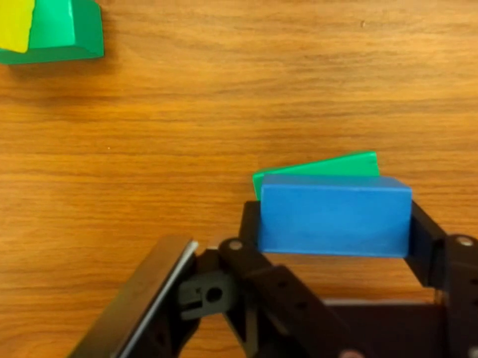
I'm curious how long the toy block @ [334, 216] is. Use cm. 6.1 cm
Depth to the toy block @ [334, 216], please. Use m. 0.151 m
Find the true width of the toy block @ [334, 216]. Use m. 0.035 m
